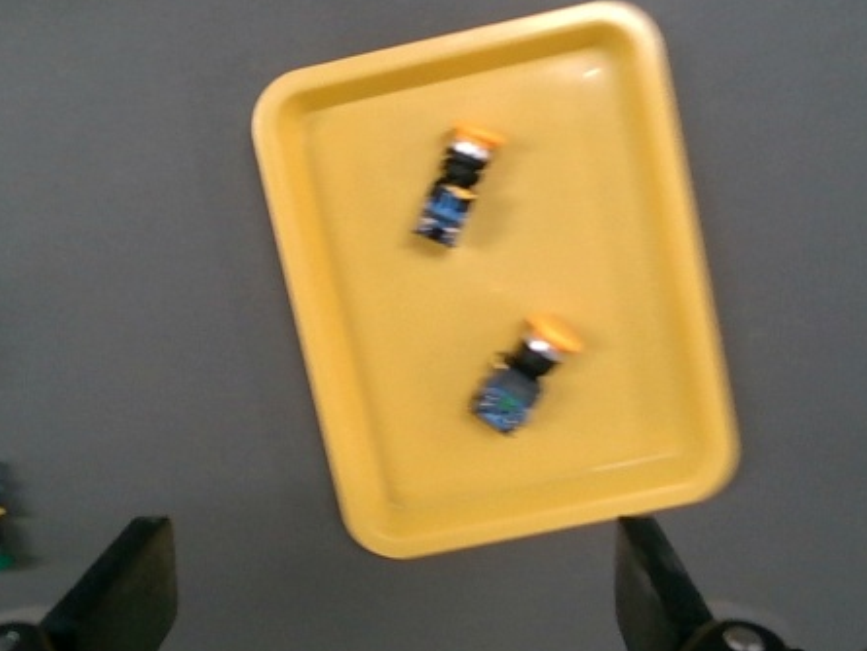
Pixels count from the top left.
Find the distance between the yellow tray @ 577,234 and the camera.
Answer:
approximately 0.514 m
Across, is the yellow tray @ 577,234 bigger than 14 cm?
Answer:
yes
